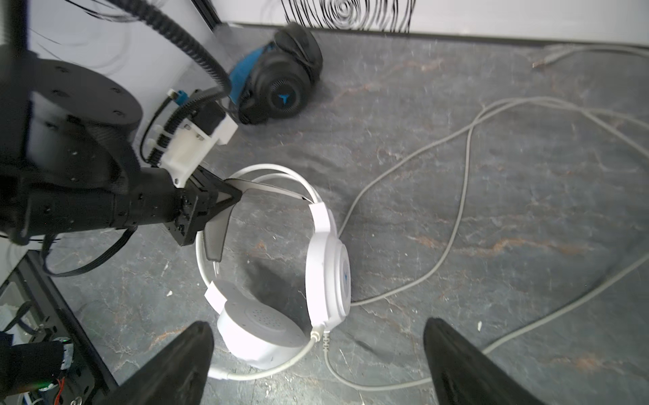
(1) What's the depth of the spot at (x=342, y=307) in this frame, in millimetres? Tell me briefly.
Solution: The depth is 228 mm.
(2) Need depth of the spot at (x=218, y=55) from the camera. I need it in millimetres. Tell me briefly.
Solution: 589 mm or so.
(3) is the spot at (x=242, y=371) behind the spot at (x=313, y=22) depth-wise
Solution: No
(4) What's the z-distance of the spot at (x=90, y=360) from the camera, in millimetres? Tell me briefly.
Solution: The spot at (x=90, y=360) sits about 369 mm away.
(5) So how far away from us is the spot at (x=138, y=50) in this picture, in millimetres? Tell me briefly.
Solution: About 576 mm.
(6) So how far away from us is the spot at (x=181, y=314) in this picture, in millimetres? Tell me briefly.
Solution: Roughly 354 mm.
